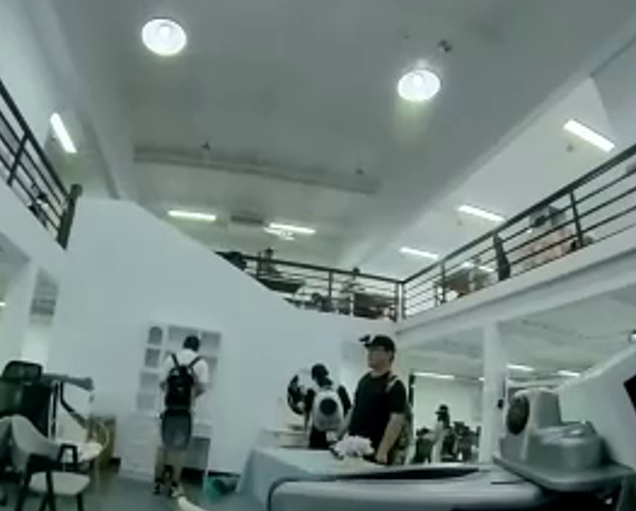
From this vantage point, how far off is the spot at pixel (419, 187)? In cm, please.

853.2 cm

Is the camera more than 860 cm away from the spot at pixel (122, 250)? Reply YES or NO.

NO

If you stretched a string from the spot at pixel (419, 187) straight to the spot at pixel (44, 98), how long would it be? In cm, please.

728.1 cm

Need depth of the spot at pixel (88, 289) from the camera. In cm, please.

434.5 cm

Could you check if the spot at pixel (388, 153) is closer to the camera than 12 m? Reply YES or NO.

YES

